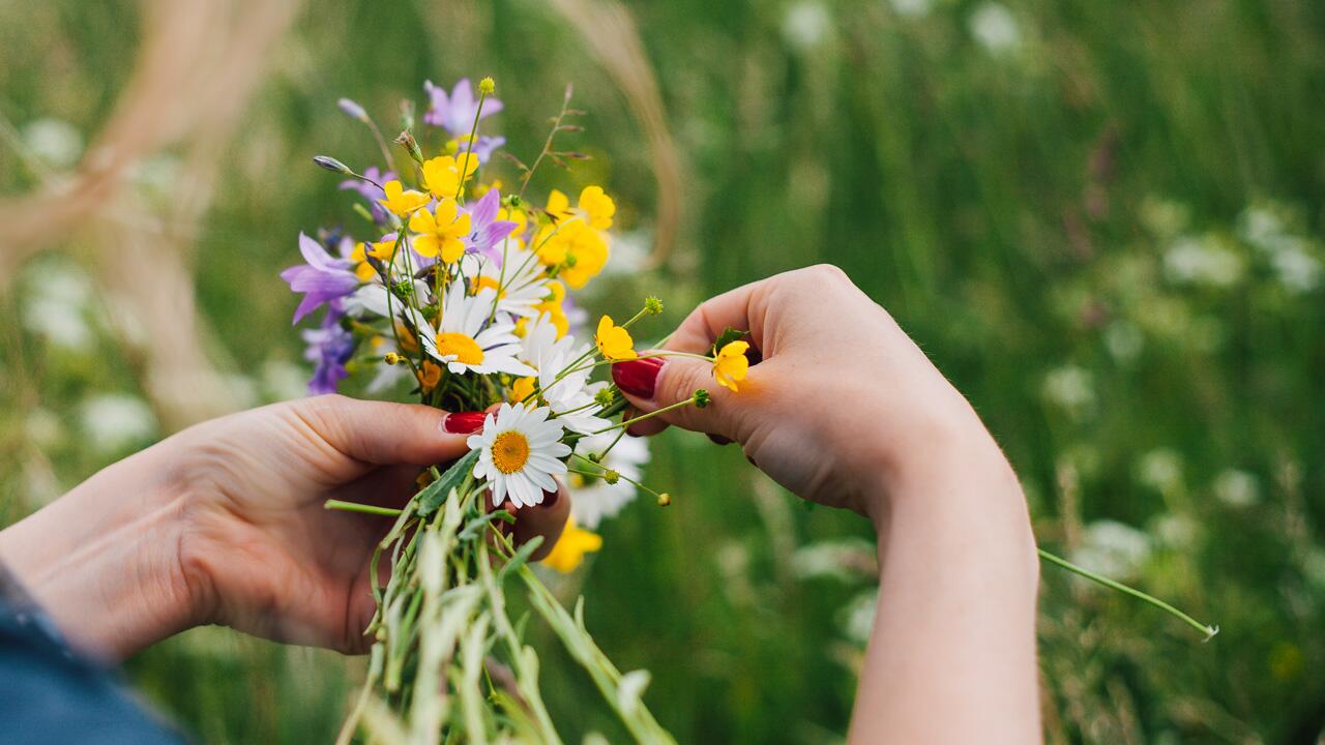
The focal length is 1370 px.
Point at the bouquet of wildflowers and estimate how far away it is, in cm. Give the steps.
Location: (528, 396)
Opposite edges: (448, 92), (521, 741)
Apparent span = √((521 - 448)² + (741 - 92)²) = 653 px
Real span ≈ 25.1 cm
Distance = focal length × real span / apparent span = 1370 × 25.1 / 653 = 52.7 cm
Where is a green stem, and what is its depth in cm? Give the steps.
Location: (1130, 592)
Opposite edges: (1035, 549), (1217, 632)
Apparent span = √((1217 - 1035)² + (632 - 549)²) = 200 px
Real span ≈ 7.2 cm
Distance = focal length × real span / apparent span = 1370 × 7.2 / 200 = 49.3 cm
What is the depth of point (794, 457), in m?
0.54
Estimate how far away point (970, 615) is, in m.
0.45
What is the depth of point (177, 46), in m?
0.63
